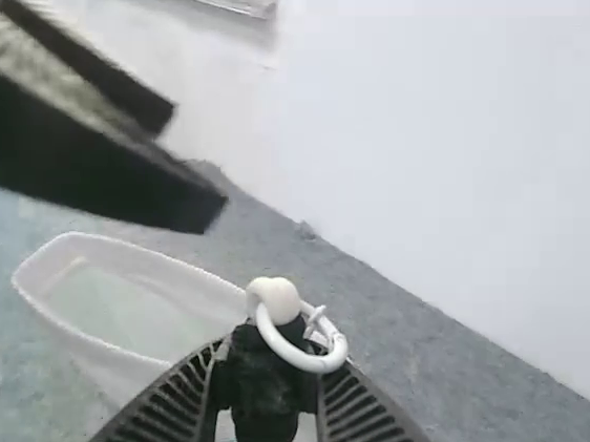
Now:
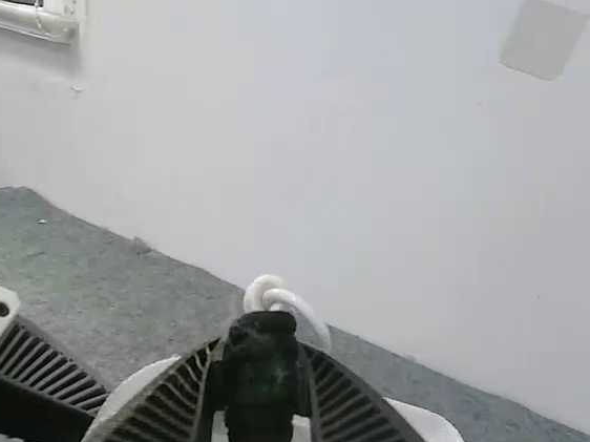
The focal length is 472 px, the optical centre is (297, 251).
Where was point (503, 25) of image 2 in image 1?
out of view
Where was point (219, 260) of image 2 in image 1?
[386, 258]
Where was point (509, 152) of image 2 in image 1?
out of view
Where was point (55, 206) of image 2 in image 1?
[231, 182]
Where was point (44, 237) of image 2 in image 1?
[218, 211]
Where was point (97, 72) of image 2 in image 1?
[289, 49]
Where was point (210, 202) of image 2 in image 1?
[386, 193]
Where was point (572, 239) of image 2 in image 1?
out of view
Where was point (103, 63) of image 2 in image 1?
[297, 39]
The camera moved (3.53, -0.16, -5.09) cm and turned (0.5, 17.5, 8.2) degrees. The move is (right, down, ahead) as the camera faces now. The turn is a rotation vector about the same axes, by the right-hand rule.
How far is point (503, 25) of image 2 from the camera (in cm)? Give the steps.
In image 1: out of view, so can't triangulate
Estimated depth ≈ 42.8 cm
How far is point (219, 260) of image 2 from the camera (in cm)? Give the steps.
In image 1: (386, 258)
Lens distortion: small
With the camera's turn undone = (386, 258) rotated by (-0.5, -17.5, -8.2) degrees = (241, 260)
Disparity in x = 241 − 219 = 22 px
Pixels from centre = 241 − 297 = -56 px
Depth = (focal length × move right − pixels from centre × move ahead) ÷ disparity = (472 × 3.53 − (-56) × (-5.09)) ÷ 22 = (1666.16 − 285.04) ÷ 22 = 1381.12 ÷ 22 = 62.8 cm
